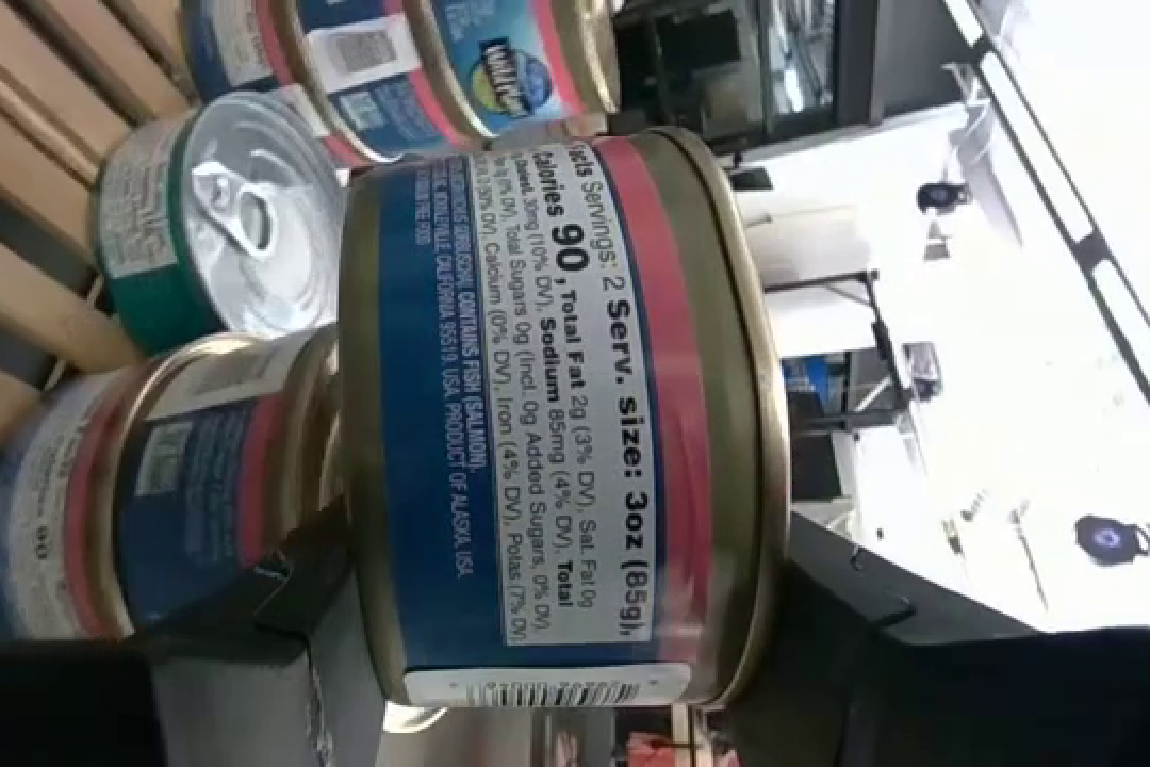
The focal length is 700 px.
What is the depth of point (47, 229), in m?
0.170
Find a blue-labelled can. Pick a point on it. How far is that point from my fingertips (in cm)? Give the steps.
Where the fingertips would meet: at (556, 496), depth ≈ 10.9 cm
Blue-labelled can: at (565, 435), depth ≈ 7.1 cm
Forward = object depth - fingertip depth = 7.1 - 10.9 = -3.8 cm
Right of the fingertips ≈ -0.3 cm
Down from the fingertips ≈ -1.3 cm
Straight-line distance = √(forward² + right² + down²) = √((-3.8)² + (-0.3)² + (-1.3)²) = 4.0 cm
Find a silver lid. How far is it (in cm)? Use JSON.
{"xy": [263, 194], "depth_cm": 20.2}
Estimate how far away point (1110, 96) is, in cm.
263.7
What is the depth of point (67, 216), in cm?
17.3
